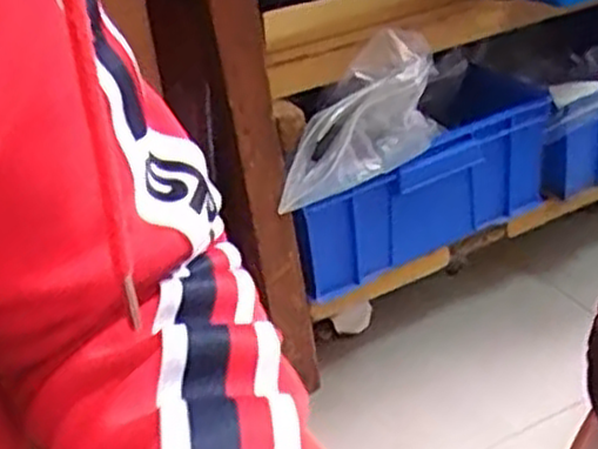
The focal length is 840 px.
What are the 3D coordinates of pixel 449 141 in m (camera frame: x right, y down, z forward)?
(0.164, -0.091, 0.916)

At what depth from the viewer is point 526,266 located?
108.2 cm

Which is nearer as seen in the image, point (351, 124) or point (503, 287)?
point (351, 124)

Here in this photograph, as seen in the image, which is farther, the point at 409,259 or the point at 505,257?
the point at 505,257

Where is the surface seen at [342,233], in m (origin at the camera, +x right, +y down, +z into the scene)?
(0.045, 0.009, 0.872)

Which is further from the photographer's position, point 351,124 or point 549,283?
point 549,283

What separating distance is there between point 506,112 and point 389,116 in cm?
19.0

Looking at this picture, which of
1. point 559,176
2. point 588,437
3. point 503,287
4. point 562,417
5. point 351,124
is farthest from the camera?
point 503,287

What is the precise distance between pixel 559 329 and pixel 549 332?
0.018 meters

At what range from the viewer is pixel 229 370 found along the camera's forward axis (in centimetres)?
27.1

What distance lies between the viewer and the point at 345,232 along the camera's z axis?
872mm

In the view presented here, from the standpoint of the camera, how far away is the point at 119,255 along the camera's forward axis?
233mm

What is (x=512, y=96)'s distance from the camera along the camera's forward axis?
963 millimetres

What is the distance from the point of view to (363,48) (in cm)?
85.0

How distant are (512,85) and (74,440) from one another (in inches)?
32.00

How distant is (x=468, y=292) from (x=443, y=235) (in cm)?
23.2

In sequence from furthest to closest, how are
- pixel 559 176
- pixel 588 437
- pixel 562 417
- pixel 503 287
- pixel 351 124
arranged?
pixel 503 287, pixel 559 176, pixel 562 417, pixel 351 124, pixel 588 437

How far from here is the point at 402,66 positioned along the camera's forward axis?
2.713 ft

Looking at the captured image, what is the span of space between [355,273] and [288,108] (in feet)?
0.670

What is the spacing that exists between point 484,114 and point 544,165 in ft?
0.306

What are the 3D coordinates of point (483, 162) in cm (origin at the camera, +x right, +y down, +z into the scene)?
(20.9, -7.0, 95.0)

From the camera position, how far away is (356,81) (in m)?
0.828

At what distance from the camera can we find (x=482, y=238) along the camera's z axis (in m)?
0.994
